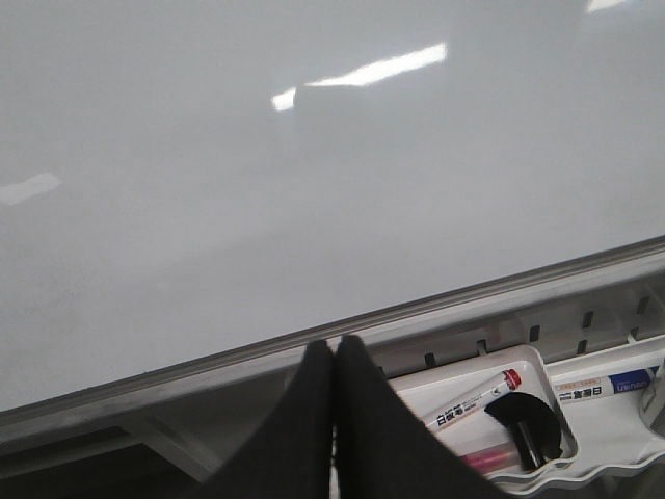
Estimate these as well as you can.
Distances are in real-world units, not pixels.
**Please determine how far apart pixel (388, 69) and pixel (3, 332) are.**
24.9cm.

**depth of pixel (357, 318)**
28.0cm.

**Tell me which of pixel (389, 123) and pixel (554, 367) is more distant from the lens.**
Pixel (554, 367).

